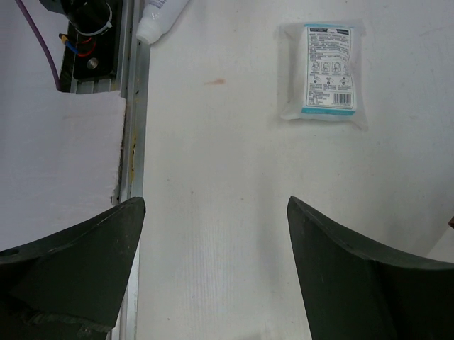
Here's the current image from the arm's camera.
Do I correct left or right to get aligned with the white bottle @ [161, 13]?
Left
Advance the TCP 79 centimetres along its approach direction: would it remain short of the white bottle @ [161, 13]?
Nope
